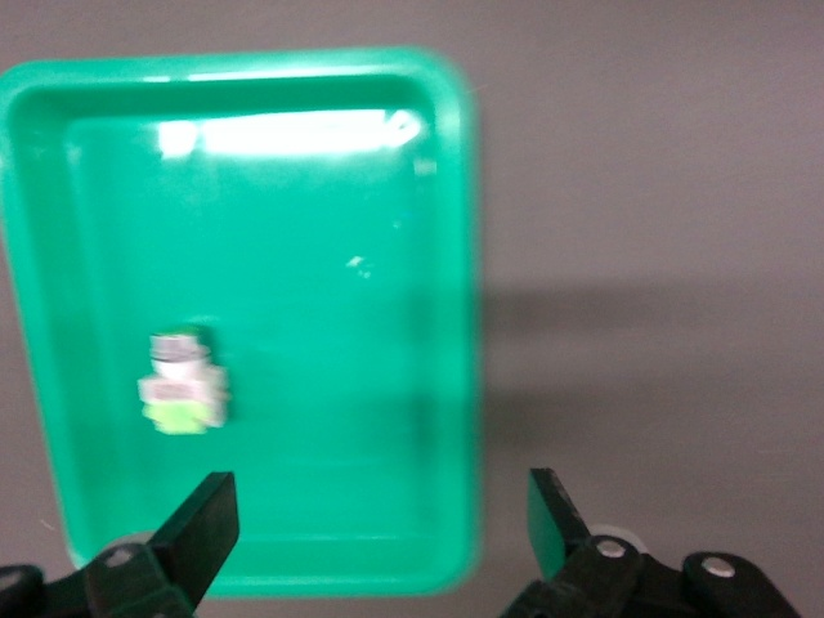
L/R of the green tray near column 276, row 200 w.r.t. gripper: left
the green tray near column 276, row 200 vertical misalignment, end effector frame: up 0.120 meters
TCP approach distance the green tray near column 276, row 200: 0.155 meters
